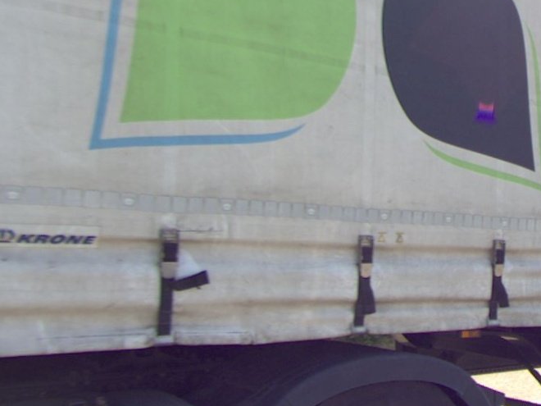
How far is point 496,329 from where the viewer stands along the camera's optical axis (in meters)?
3.60

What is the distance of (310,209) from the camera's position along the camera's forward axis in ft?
9.54

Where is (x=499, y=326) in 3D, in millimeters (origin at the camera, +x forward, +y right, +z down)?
(3555, 1038, 536)

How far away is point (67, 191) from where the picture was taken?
2.55m

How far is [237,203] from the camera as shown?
2754 mm

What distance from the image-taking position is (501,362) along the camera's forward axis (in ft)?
21.6

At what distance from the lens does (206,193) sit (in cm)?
270

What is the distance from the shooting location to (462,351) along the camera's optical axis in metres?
6.06

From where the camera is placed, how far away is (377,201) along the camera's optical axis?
3.03 meters

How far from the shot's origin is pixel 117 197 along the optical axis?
8.63ft
